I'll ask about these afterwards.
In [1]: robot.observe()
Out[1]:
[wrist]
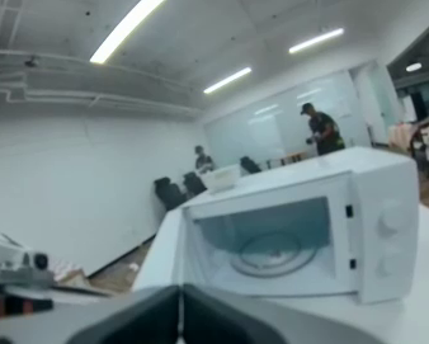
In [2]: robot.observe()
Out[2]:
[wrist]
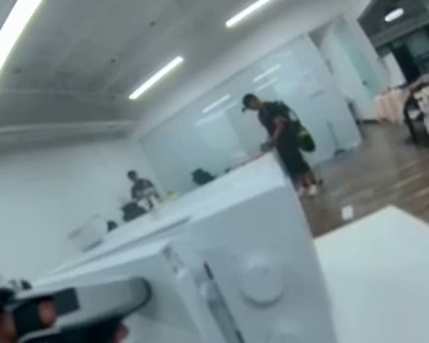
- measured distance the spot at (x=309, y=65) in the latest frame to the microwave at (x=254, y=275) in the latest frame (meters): 5.5
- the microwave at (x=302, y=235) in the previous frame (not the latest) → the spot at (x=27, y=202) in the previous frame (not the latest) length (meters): 3.1
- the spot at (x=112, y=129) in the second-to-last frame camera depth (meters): 3.5
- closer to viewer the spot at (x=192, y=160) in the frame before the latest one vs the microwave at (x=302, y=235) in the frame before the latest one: microwave at (x=302, y=235) in the frame before the latest one
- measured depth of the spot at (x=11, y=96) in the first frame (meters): 1.7
